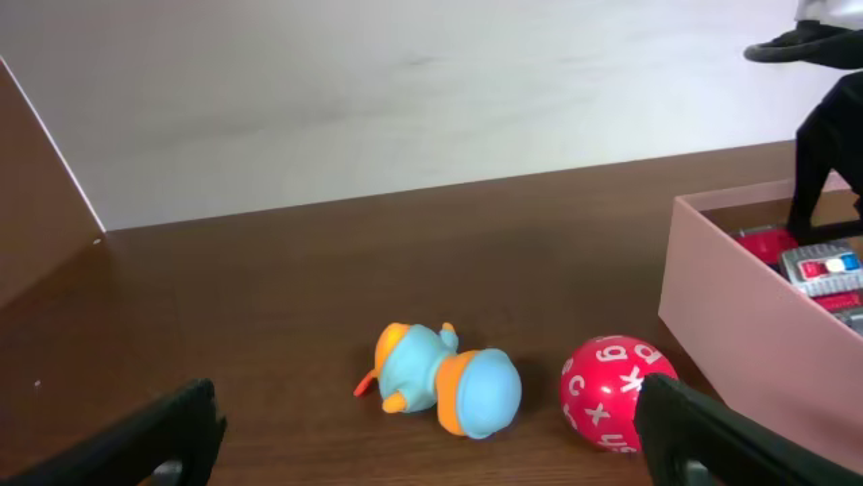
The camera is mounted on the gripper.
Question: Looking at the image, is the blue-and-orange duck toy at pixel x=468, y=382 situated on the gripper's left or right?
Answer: right

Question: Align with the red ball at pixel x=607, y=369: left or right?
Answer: right

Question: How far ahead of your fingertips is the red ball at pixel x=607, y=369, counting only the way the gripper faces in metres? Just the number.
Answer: 0.113

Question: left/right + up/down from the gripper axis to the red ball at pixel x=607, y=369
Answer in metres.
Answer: 0.095 to the right and 0.093 down

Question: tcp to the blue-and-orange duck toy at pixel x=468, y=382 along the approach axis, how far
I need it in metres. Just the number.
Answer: 0.121

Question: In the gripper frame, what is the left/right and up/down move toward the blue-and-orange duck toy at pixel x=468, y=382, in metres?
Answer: 0.020 to the right and 0.111 down

